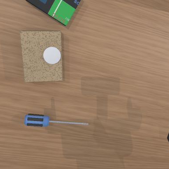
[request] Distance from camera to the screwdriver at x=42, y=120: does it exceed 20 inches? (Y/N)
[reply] N
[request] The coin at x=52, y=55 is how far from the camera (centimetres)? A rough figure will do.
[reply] 26 centimetres
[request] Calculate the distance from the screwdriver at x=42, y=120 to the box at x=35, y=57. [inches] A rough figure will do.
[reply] 4 inches
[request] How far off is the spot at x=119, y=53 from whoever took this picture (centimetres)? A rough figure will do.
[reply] 30 centimetres
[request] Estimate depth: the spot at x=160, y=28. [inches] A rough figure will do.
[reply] 12 inches
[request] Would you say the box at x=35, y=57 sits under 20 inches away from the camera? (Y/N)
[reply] Y
